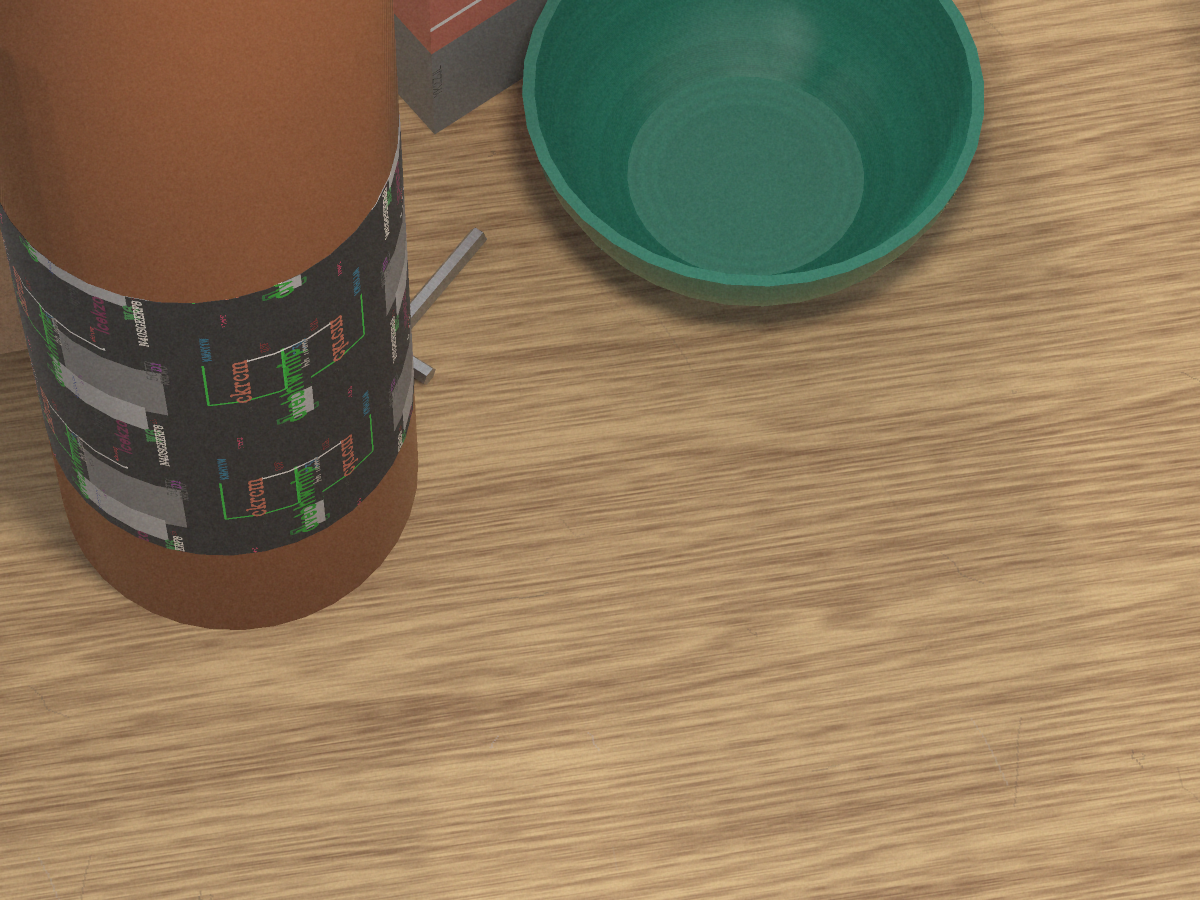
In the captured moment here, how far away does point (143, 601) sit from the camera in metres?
0.945

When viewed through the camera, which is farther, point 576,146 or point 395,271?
point 576,146

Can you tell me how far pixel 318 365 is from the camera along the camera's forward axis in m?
0.850

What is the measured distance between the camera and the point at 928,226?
0.957 metres

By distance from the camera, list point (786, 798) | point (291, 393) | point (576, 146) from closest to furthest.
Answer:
1. point (291, 393)
2. point (786, 798)
3. point (576, 146)

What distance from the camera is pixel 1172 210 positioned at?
1007mm

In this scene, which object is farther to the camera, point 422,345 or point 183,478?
point 422,345

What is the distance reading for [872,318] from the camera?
3.251 ft

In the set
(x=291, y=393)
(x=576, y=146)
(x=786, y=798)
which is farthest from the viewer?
(x=576, y=146)

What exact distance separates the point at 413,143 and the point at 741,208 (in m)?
0.087

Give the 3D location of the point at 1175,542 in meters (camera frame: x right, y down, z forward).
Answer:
(0.141, 0.023, 0.962)

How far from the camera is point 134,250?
2.603 feet

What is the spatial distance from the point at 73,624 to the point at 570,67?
7.46 inches

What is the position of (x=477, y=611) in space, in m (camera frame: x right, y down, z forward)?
(-0.030, 0.039, 0.950)

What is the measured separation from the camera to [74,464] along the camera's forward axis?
904 mm

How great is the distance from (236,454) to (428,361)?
0.122 metres

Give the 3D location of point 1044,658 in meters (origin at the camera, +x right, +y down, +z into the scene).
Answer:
(0.107, 0.050, 0.946)

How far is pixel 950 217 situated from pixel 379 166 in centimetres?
23.4

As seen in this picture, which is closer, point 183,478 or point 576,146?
point 183,478

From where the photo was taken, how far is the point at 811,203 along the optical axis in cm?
100.2

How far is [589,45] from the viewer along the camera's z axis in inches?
39.32

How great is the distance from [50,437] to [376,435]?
0.257 ft

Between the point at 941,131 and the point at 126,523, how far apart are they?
23.2 cm
